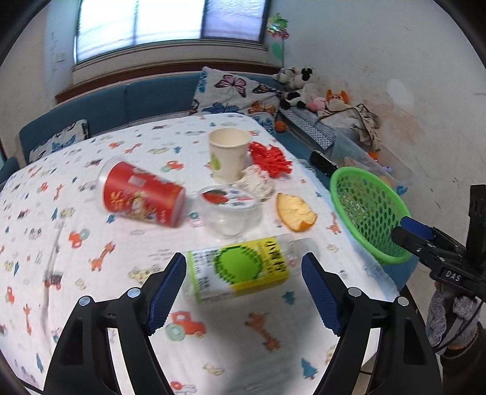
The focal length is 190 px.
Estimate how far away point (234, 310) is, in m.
0.188
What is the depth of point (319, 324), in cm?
18.2
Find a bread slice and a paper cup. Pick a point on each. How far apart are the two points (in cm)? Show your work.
Bread slice: at (295, 211), depth ≈ 28.1 cm
Paper cup: at (228, 155), depth ≈ 27.5 cm
Offset across the image ≈ 13.3 cm
Depth offset = 28.1 - 27.5 = 0.6 cm
Straight-line distance = √(offset across the image² + depth offset²) = √(13.3² + 0.6²) = 13.3 cm
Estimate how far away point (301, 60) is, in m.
1.140
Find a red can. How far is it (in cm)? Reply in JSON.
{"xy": [143, 199], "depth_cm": 20.8}
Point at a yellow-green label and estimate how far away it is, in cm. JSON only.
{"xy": [243, 270], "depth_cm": 17.9}
